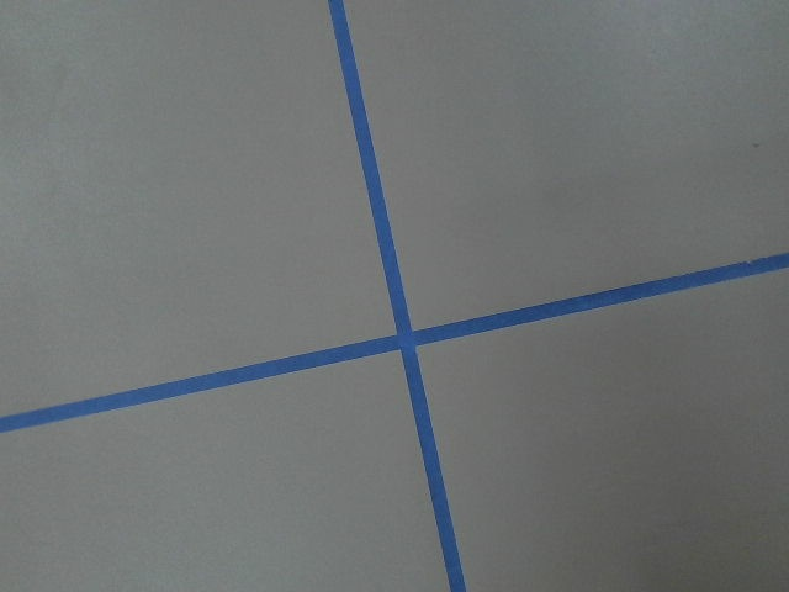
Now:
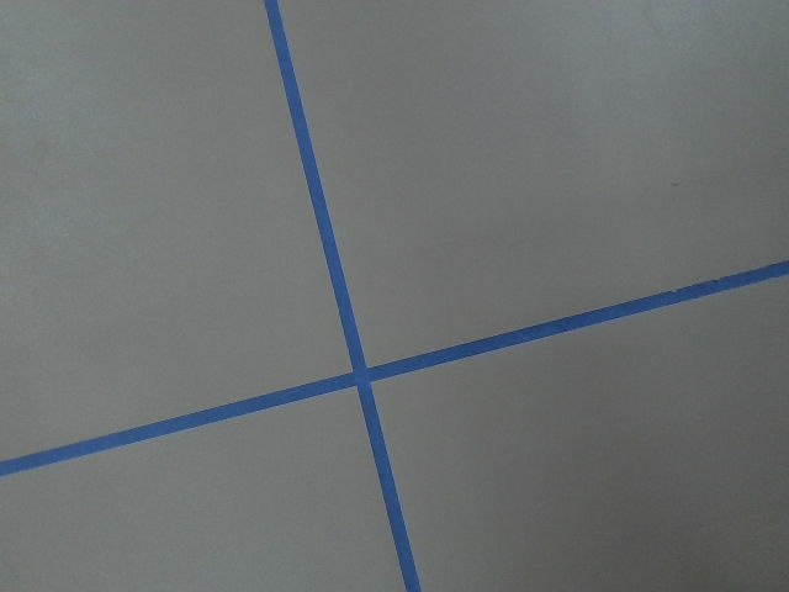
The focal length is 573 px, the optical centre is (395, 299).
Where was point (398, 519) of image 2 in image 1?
[439, 493]
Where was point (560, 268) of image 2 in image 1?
[627, 231]
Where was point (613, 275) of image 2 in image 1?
[684, 242]
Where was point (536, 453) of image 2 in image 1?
[591, 429]
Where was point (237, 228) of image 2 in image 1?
[275, 172]
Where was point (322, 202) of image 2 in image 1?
[369, 147]
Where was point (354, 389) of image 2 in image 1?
[397, 352]
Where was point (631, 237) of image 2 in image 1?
[707, 201]
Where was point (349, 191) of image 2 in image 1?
[400, 136]
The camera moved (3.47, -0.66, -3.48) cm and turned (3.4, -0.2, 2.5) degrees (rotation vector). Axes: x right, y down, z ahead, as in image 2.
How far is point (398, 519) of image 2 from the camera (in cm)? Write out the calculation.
Match in image 1: (439, 493)
Lens distortion: small
Corrected for the turn = (439, 493) rotated by (-3.4, 0.2, -2.5) degrees = (451, 530)
Parallax in x = 451 - 398 = 53 px
Pixels from centre = 451 - 395 = 56 px
Depth = (focal length · move right - pixels from centre · move ahead) / parallax = (573 · 3.47 - 56 · (-3.48)) / 53 = (1988.31 - (-194.88)) / 53 = 2183.19 / 53 = 41.2 cm
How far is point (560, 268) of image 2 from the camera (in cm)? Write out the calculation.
Match in image 1: (627, 231)
Lens distortion: small
Corrected for the turn = (627, 231) rotated by (-3.4, 0.2, -2.5) degrees = (626, 255)
Parallax in x = 626 - 560 = 66 px
Pixels from centre = 626 - 395 = 231 px
Depth = (focal length · move right - pixels from centre · move ahead) / parallax = (573 · 3.47 - 231 · (-3.48)) / 66 = (1988.31 - (-803.88)) / 66 = 2792.19 / 66 = 42.3 cm
